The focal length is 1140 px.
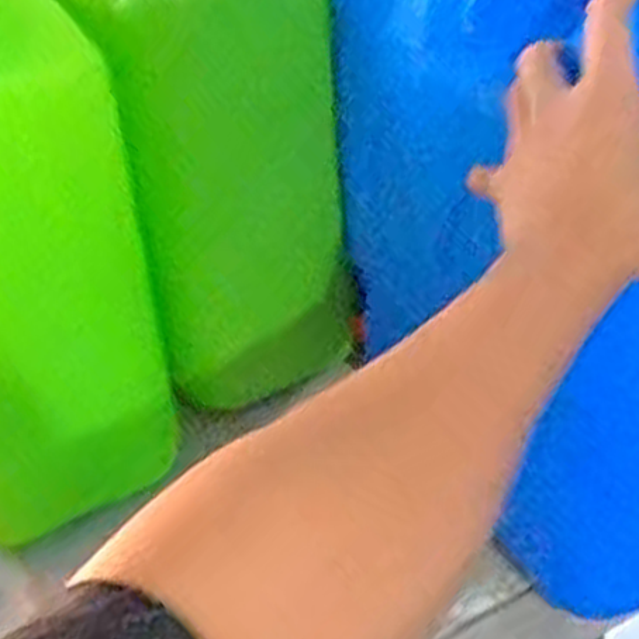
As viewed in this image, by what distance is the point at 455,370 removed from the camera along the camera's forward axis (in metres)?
0.393

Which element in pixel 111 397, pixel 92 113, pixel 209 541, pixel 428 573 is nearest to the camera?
pixel 209 541

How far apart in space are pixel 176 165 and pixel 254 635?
0.544 m

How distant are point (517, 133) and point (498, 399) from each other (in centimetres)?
17.3

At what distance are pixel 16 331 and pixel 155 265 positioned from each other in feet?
0.370

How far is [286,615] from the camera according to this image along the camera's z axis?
293 mm

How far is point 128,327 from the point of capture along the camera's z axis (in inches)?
34.16

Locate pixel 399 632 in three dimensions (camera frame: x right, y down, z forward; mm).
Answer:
(23, 91, 339)

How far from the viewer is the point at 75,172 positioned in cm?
73.8

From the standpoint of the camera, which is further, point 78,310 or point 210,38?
point 78,310

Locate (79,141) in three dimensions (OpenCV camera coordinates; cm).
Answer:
(-15.4, -11.4, 71.8)

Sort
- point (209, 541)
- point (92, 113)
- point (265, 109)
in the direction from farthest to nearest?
point (265, 109) > point (92, 113) > point (209, 541)

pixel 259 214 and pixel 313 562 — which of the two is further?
pixel 259 214

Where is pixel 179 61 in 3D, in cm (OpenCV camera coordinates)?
(-9.1, -16.9, 73.1)

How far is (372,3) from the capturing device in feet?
2.351

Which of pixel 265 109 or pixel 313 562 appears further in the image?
pixel 265 109

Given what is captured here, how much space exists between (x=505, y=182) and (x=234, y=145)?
1.067ft

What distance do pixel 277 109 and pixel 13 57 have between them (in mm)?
223

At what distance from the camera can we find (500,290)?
441mm

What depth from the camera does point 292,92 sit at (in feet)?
2.629

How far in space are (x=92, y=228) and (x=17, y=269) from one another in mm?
60

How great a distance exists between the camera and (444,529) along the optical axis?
35.0cm

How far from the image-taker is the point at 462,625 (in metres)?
0.751
